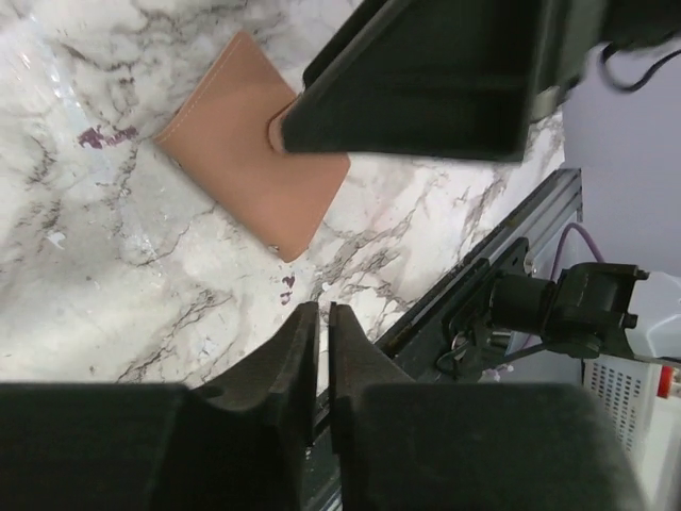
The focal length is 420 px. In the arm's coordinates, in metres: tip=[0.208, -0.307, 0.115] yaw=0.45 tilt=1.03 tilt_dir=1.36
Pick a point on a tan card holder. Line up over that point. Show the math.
Tan card holder: pixel (223, 137)
Going straight down, the gripper lands at: (187, 277)
Gap right in the picture ≈ 0.013 m
Gap up in the picture ≈ 0.071 m
Picture right, in the arm's axes = (cos(yaw), sin(yaw)) = (cos(0.45), sin(0.45)) = (0.900, 0.435)
Picture up, in the arm's axes = (-sin(yaw), cos(yaw)) = (-0.435, 0.900)
Move = gap right × picture right + gap up × picture up = 0.013 × (0.900, 0.435) + 0.071 × (-0.435, 0.900) = (-0.019, 0.070) m
Target = tip + move = (0.208, -0.307) + (-0.019, 0.070) = (0.189, -0.237) m
Distance to move = √((-0.019)² + 0.070²) = 0.073 m
Lined up already (within 0.02 m)? 0.073 ≥ 0.02, so no
